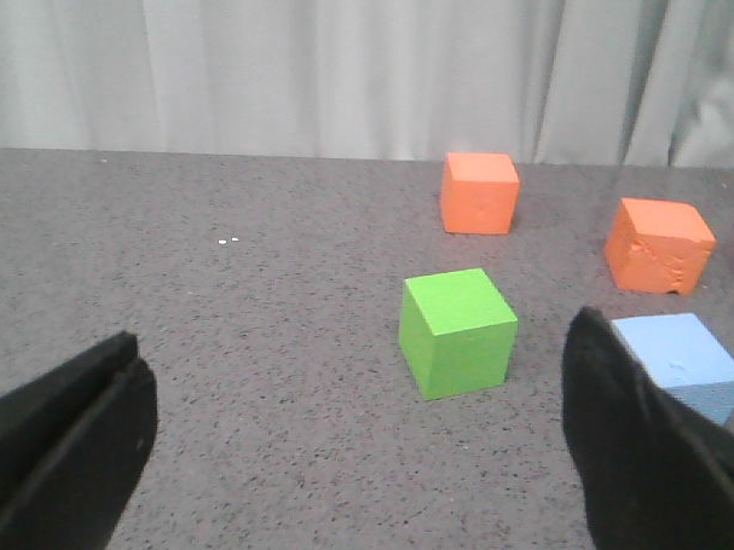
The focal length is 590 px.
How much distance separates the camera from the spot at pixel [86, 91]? 0.66 m
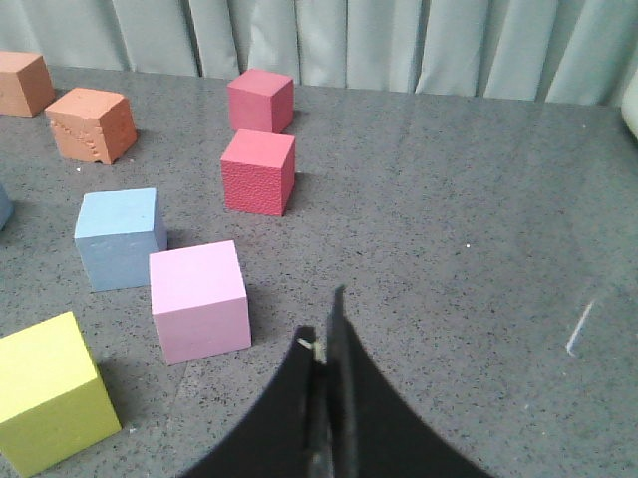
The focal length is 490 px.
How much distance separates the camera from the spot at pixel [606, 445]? 0.33 m
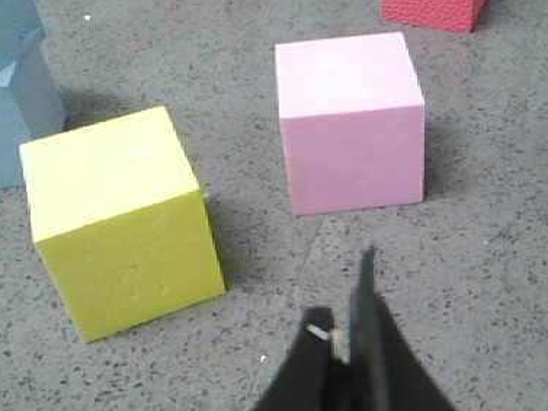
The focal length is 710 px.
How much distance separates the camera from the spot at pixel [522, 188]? 0.34 m
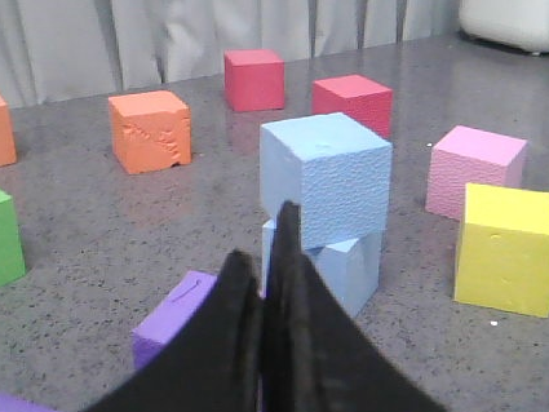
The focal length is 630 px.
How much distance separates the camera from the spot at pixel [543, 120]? 0.74 m
